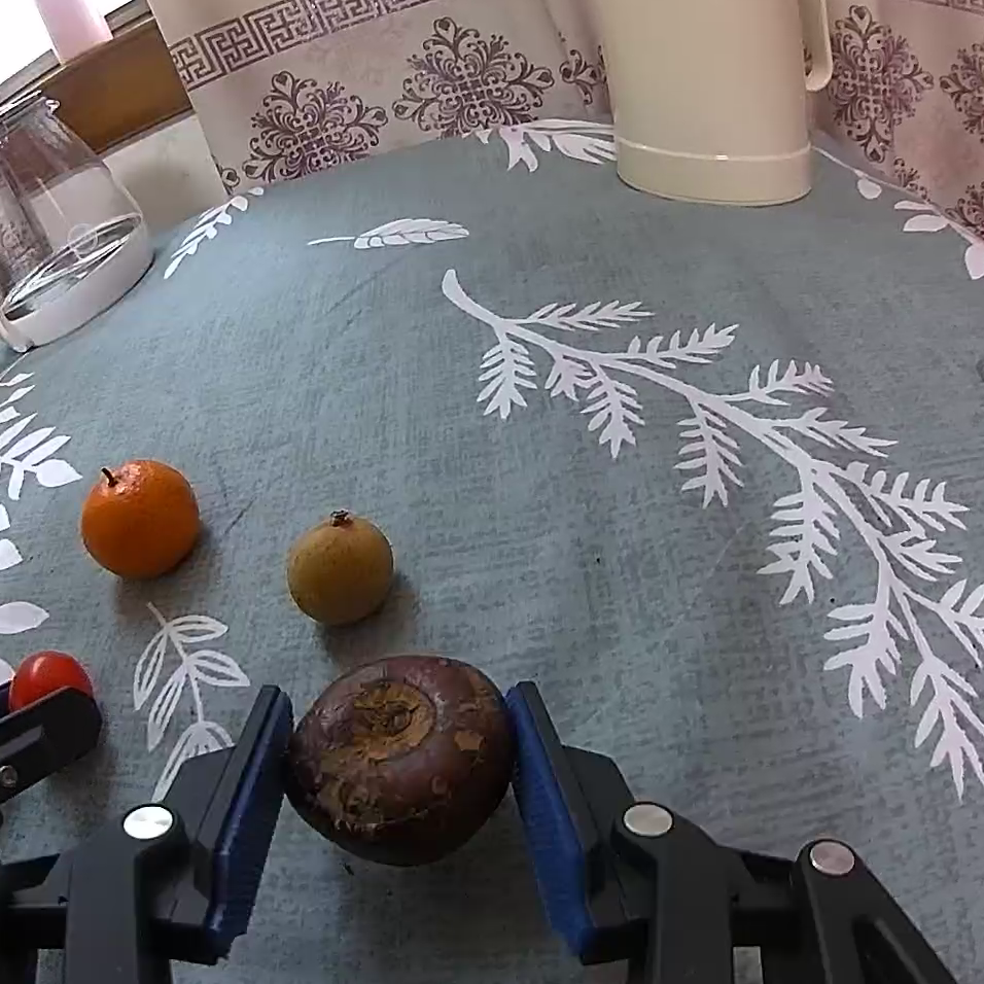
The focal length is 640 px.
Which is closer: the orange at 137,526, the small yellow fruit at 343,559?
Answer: The small yellow fruit, it seems.
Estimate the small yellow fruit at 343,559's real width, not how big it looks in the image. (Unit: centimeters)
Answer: Something like 2.8cm.
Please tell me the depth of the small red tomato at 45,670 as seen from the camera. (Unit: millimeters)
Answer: Maybe 158mm.
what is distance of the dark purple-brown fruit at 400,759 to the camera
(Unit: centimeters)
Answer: Around 10.0cm.
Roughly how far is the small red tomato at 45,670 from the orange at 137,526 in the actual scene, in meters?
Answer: ~0.054m
